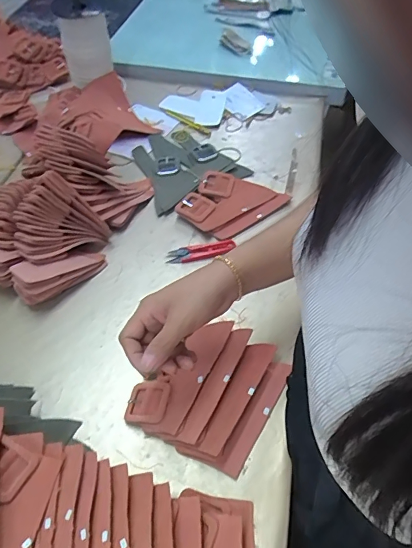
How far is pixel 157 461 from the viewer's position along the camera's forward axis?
17.60 inches

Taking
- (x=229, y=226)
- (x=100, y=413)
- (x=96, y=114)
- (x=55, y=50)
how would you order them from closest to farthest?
(x=100, y=413) < (x=229, y=226) < (x=96, y=114) < (x=55, y=50)

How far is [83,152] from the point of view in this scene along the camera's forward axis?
0.62 meters

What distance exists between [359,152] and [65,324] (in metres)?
0.43

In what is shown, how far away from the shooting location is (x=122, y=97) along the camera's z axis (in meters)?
0.87

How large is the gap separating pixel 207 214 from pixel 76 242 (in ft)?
0.65

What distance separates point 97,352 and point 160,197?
0.28 m

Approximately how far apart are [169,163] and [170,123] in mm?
124

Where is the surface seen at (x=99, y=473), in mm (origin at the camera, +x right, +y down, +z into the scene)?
(-103, 193, 410)

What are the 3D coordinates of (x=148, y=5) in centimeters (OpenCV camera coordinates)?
(-15.1, -70.0, 110.5)

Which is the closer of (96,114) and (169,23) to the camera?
(96,114)

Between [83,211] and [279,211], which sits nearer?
[83,211]

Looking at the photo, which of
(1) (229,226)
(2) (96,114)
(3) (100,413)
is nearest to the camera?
(3) (100,413)

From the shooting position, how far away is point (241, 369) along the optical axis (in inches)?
18.92

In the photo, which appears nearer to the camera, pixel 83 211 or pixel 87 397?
pixel 87 397

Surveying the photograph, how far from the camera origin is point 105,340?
21.01 inches

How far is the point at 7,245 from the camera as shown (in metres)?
0.58

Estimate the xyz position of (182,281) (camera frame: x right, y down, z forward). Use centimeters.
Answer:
(-2.3, 0.8, 42.0)

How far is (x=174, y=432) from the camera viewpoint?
43.9 centimetres

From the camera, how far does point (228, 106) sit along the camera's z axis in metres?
0.83

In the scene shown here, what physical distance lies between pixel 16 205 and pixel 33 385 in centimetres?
24.8

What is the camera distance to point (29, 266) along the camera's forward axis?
55.0cm

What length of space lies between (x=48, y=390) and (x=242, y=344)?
0.765 feet
